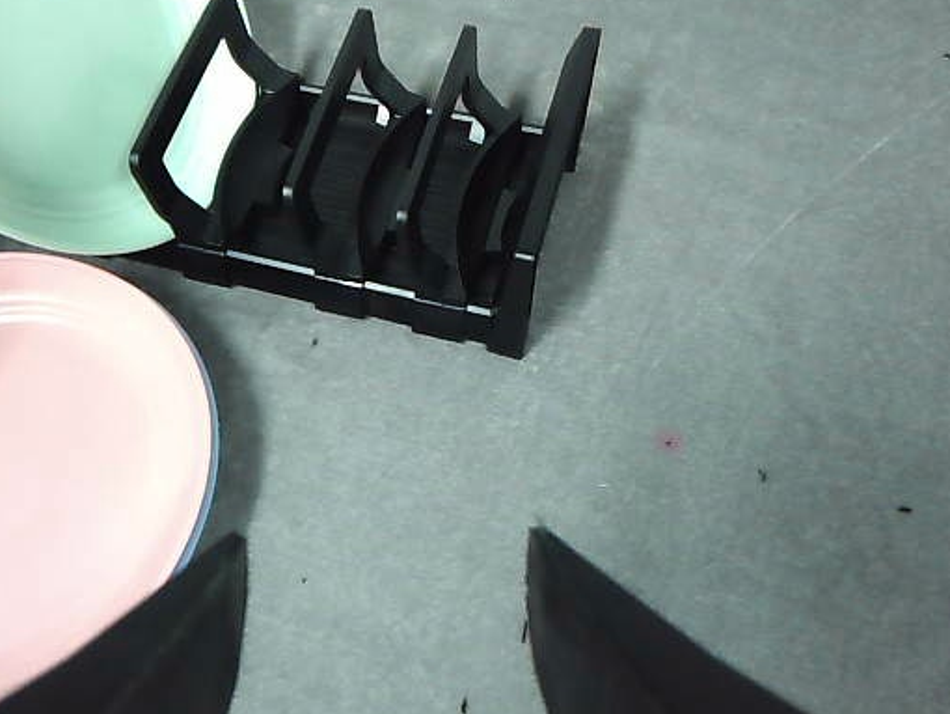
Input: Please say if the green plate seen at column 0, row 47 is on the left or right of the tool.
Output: left
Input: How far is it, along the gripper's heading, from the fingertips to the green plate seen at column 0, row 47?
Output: 276 millimetres
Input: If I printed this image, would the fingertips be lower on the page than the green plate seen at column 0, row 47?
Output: yes
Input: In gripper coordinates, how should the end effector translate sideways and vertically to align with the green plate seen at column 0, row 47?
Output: 161 millimetres left and 65 millimetres up
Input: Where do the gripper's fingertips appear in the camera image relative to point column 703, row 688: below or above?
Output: above
